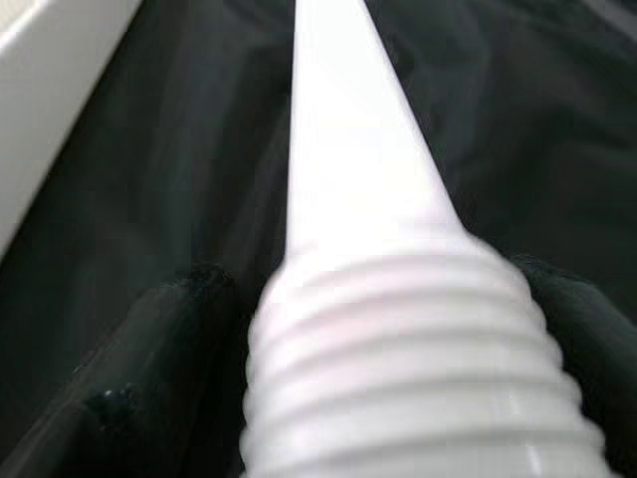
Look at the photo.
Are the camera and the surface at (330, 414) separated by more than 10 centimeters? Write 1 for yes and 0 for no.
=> 0
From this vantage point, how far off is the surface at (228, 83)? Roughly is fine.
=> 14 centimeters
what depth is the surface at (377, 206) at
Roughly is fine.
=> 7 centimeters
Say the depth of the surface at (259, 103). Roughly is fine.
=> 14 centimeters
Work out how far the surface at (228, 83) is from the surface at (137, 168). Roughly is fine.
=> 5 centimeters
